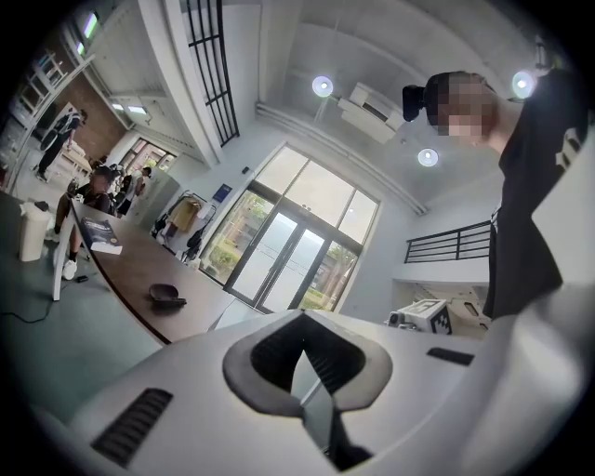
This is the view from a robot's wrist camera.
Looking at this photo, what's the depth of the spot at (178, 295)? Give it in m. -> 0.576 m
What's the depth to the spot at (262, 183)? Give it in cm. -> 355.8 cm
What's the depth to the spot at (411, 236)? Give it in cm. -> 366.6 cm
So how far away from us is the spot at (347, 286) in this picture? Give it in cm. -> 331.7 cm
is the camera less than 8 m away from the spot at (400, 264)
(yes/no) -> yes
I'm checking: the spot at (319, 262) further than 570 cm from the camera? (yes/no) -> no
